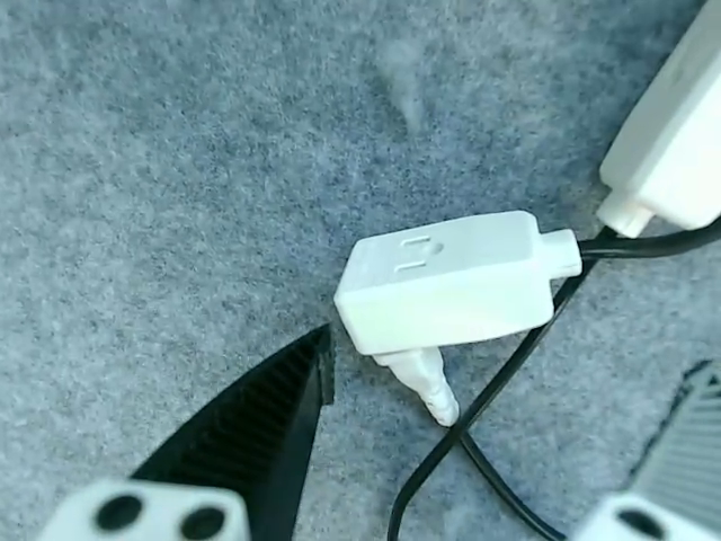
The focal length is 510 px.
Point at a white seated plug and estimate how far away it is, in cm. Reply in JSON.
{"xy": [462, 281], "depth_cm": 11.5}
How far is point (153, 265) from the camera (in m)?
0.177
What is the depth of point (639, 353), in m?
0.158
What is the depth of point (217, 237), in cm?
17.1
